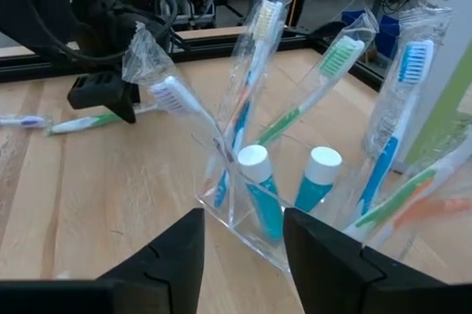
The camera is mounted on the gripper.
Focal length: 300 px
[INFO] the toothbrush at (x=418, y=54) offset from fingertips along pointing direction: 11.5 cm
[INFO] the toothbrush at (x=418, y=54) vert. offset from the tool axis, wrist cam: up by 5.8 cm
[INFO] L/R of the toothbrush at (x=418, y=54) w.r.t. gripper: right
